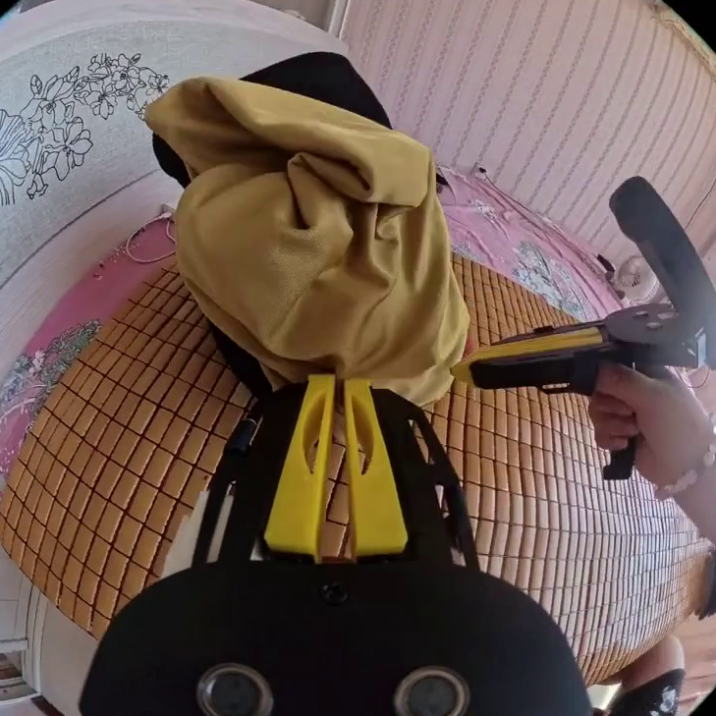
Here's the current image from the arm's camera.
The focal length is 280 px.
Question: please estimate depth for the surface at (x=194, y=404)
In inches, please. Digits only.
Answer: 10.0

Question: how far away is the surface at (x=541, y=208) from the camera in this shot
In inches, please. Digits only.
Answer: 51.5

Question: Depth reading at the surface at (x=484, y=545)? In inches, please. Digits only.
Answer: 9.2

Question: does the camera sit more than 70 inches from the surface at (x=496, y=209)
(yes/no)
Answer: no

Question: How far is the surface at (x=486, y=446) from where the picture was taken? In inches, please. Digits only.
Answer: 12.1

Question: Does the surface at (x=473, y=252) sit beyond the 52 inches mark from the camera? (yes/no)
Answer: no

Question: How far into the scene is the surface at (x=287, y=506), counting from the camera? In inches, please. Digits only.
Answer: 2.5

